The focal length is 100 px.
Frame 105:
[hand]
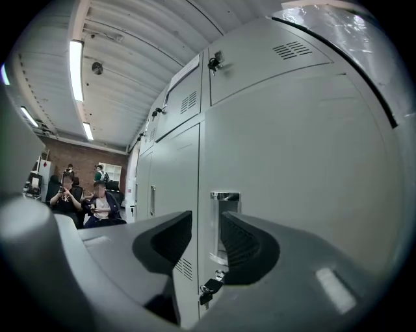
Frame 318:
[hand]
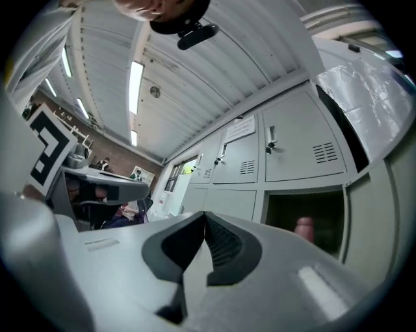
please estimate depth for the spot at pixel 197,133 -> 8.0 ft.
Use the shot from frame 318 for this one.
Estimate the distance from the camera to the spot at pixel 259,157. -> 1.2 ft.
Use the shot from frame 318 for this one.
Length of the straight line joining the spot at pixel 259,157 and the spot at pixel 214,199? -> 1.0 ft.
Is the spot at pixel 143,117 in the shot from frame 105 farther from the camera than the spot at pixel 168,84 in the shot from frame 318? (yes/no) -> Yes.
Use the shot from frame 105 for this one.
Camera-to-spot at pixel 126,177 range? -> 11.1 ft.
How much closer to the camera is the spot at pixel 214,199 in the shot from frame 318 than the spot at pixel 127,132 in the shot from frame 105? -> 7.2 ft.
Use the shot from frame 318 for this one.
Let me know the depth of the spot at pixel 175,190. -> 9.9 ft.
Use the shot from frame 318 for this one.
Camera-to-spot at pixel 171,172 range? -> 13.2 ft.
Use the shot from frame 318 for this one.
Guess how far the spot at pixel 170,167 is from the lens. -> 13.3 ft.
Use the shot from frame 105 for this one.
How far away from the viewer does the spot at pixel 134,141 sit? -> 10.1 ft.
